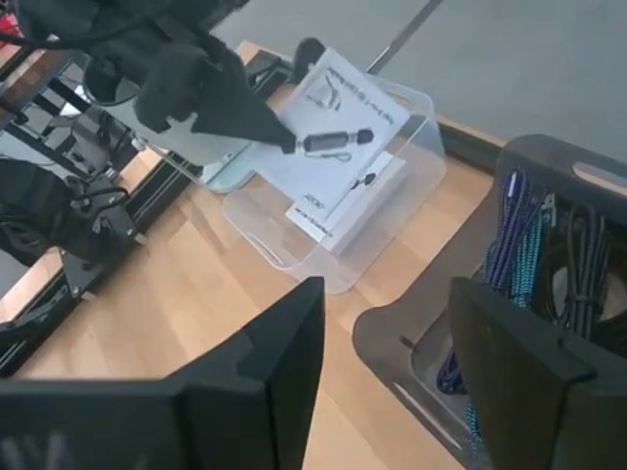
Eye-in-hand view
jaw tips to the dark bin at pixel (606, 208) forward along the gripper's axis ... 17 cm.
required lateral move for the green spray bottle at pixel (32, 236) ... No green spray bottle visible.
